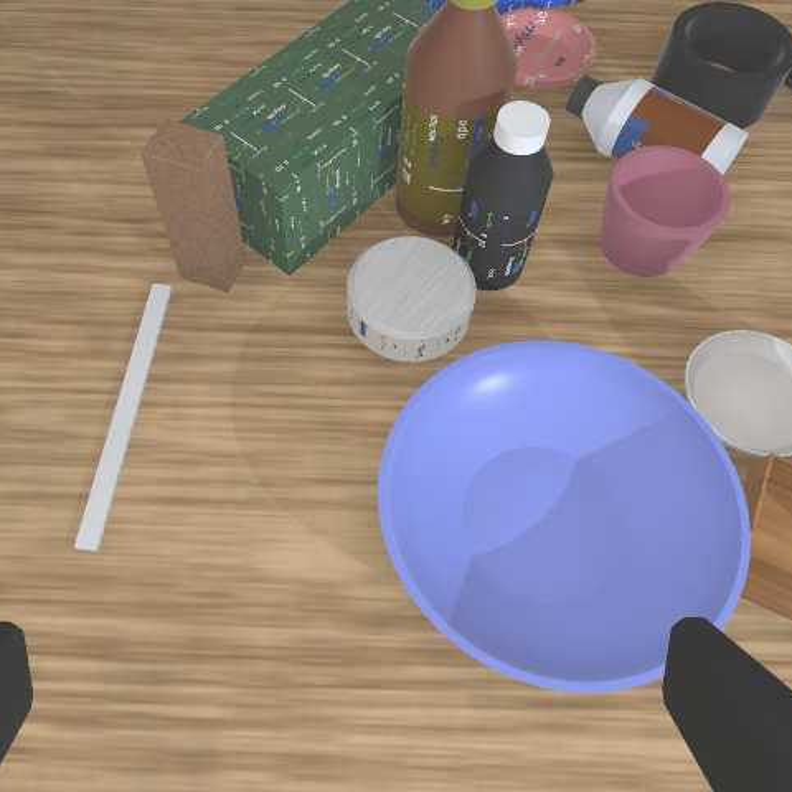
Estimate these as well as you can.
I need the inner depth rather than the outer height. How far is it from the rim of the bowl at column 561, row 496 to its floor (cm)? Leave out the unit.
4.3
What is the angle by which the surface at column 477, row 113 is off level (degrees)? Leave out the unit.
90
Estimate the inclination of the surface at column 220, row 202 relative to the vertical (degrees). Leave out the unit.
0
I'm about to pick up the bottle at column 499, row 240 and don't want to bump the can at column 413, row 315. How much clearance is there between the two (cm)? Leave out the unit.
0.5
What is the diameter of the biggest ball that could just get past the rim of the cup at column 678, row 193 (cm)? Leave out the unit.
6.9
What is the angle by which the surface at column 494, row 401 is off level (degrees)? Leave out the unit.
36
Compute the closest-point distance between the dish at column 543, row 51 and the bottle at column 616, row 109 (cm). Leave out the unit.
2.1
